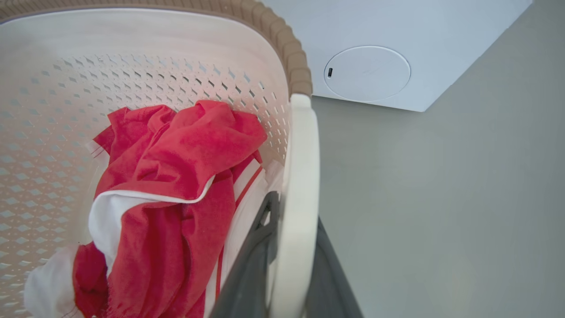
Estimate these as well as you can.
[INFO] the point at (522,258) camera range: 19.3 centimeters
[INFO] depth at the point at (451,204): 21.7 centimeters
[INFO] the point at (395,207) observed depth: 22.7 centimeters
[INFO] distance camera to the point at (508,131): 22.6 centimeters
